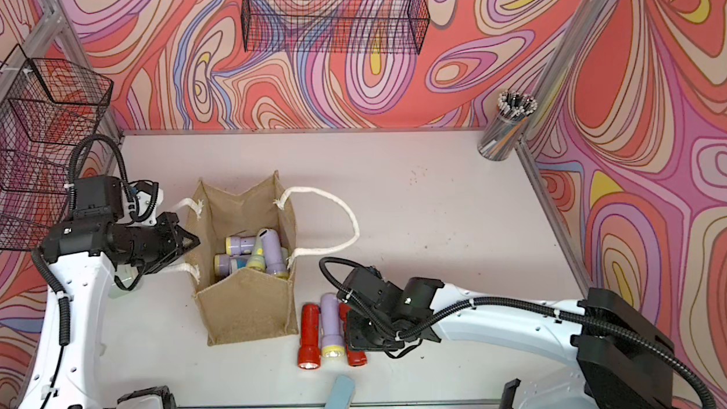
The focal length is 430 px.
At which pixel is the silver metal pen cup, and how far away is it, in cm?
(514, 108), 103.1 cm
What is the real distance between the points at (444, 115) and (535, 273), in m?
0.495
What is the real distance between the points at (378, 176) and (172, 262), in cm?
61.5
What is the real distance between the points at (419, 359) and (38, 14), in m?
1.069
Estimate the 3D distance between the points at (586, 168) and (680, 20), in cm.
36.0
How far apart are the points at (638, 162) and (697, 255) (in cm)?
19.9
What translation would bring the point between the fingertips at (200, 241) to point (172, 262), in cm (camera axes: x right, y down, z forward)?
-3.0, 2.3, -6.8
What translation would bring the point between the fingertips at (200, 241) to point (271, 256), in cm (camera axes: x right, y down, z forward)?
12.1, 4.4, 9.1
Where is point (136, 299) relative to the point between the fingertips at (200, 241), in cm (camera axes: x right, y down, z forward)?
-17.5, 14.9, 15.7
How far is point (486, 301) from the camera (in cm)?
54.0
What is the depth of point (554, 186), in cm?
111.9
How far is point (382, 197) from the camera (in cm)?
108.3
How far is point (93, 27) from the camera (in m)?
1.002
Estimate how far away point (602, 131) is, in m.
0.931
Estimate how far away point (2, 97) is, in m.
0.754
